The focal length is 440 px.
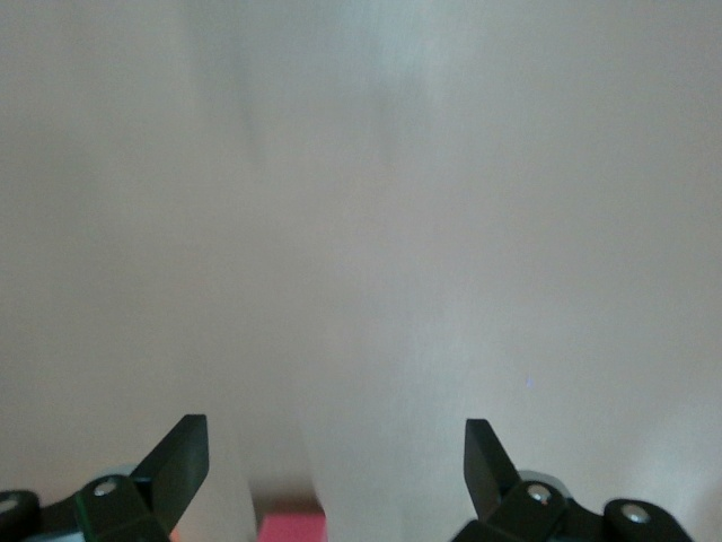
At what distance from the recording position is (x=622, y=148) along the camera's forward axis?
333mm

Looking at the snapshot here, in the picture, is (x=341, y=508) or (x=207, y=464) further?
(x=341, y=508)

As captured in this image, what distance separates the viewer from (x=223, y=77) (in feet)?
1.098

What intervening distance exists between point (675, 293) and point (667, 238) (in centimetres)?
4.6

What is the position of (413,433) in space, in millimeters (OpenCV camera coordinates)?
(44, 142, 394)

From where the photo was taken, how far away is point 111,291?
1.237ft

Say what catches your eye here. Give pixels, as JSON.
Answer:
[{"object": "red block", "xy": [292, 527]}]

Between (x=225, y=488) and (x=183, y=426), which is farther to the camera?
(x=225, y=488)

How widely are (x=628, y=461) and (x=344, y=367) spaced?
27.0cm

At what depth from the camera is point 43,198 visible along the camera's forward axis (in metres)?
0.361

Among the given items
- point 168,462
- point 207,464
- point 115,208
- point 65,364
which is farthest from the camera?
point 65,364

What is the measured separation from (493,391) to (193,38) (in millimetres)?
375

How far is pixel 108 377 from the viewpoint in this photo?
1.297 ft

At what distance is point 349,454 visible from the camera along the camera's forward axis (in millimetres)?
402

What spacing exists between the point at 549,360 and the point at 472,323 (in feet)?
0.248

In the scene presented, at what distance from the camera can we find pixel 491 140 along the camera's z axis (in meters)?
0.337

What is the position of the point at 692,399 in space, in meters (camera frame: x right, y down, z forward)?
(0.283, 0.107, 0.375)

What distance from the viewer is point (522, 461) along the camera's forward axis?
15.57 inches
